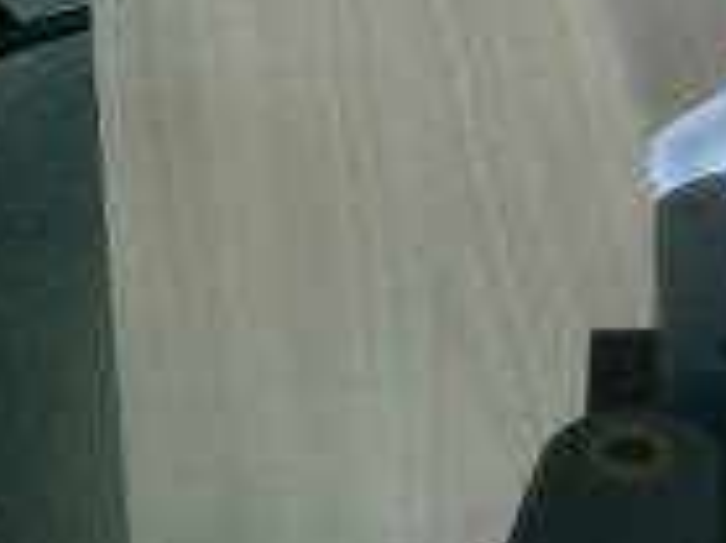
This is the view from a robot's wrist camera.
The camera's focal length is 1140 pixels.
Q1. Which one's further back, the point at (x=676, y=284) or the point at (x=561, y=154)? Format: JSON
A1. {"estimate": "point at (x=561, y=154)"}

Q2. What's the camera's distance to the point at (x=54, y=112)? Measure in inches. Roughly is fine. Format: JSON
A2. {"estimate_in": 15}

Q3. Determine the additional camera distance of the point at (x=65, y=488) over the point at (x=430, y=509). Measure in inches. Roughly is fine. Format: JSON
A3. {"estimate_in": 6}

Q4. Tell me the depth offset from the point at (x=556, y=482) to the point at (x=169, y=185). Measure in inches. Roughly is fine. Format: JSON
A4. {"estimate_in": 8}

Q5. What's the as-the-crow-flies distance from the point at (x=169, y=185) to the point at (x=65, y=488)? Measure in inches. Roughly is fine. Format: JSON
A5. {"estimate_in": 5}

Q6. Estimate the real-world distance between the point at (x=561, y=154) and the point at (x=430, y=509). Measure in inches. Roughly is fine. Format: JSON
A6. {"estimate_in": 3}

